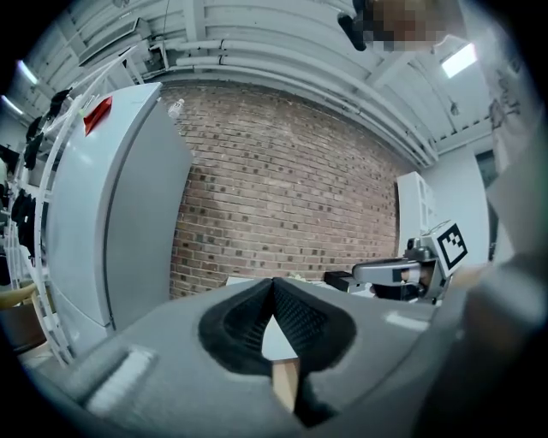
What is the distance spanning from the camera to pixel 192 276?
2.429ft

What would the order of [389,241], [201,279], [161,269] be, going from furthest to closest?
1. [389,241]
2. [201,279]
3. [161,269]

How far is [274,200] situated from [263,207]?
95 millimetres

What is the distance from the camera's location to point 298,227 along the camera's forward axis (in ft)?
3.06

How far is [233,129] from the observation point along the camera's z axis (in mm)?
894

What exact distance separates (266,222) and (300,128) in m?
0.91

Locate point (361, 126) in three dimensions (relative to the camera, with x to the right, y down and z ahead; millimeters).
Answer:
(1140, -1164, 1271)

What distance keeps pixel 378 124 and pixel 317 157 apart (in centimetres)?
118.6

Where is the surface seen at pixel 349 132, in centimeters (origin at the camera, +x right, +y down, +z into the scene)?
(86.7, -95.6, 118.7)

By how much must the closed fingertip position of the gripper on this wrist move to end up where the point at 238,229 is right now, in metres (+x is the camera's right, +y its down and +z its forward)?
(-0.238, 0.036, 0.731)

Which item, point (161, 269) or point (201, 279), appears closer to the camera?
point (161, 269)

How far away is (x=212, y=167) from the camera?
838mm

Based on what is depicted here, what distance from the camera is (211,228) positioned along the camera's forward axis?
0.80m

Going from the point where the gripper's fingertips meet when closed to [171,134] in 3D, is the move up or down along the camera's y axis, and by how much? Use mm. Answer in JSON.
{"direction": "up", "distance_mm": 433}

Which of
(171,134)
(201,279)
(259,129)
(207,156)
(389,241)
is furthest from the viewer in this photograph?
(389,241)

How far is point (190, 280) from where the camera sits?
73.5cm

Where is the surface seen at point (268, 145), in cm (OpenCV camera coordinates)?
(-3.7, -56.4, 94.5)

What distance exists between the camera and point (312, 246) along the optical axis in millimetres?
947

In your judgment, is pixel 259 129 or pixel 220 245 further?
pixel 259 129

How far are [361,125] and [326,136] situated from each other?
0.77 metres

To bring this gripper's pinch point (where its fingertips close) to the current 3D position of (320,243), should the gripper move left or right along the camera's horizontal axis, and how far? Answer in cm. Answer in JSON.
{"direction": "right", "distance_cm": 36.2}

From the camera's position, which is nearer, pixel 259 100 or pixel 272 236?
pixel 272 236

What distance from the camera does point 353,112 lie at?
1.16m

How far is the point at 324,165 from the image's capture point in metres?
1.04

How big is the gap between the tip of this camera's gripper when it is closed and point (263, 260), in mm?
791

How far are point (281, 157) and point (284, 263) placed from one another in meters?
0.80

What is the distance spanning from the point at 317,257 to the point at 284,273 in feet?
0.93
